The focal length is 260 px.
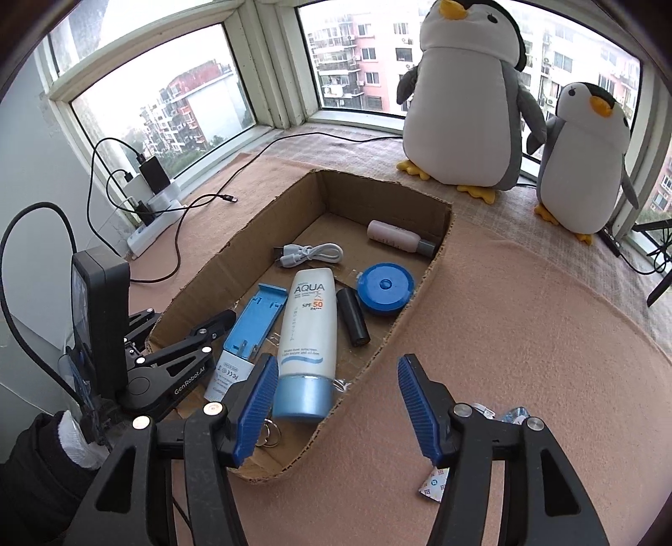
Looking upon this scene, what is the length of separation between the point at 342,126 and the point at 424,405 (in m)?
0.56

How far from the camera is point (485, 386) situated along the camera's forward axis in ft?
0.59

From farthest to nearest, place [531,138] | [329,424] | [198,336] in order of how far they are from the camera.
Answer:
[531,138] > [198,336] > [329,424]

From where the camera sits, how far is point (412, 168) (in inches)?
13.37

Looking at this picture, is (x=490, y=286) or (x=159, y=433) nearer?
(x=159, y=433)

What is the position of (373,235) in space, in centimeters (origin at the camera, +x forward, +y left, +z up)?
(26.1, -3.7, 5.8)

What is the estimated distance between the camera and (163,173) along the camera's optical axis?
0.35 m

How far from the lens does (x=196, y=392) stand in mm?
187

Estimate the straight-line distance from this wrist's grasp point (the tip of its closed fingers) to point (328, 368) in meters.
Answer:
0.05

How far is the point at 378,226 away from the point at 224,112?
1.609ft

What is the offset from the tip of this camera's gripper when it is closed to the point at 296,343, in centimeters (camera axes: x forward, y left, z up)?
(6.0, 3.1, -0.2)

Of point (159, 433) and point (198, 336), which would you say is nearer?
point (159, 433)

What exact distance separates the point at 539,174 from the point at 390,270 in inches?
10.65

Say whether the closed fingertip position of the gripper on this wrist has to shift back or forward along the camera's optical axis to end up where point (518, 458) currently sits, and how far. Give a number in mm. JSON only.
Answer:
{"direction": "back", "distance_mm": 77}

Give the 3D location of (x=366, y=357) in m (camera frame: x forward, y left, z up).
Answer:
(0.209, -0.024, -0.054)

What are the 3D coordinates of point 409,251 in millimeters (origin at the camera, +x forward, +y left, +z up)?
(247, -71, 40)

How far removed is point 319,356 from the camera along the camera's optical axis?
0.18 m

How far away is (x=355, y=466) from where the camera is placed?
164 mm

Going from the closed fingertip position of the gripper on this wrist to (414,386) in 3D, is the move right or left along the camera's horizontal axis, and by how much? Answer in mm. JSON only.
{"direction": "right", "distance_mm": 28}

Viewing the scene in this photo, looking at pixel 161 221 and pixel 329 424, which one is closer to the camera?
pixel 329 424

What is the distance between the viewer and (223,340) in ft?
0.77

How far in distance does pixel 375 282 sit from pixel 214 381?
0.530 feet

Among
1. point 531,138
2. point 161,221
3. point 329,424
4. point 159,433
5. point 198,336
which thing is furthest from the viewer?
point 161,221

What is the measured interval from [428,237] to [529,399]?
0.602 ft

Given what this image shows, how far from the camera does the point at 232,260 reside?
0.780ft

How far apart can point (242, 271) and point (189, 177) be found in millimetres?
357

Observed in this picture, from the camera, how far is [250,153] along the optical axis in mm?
478
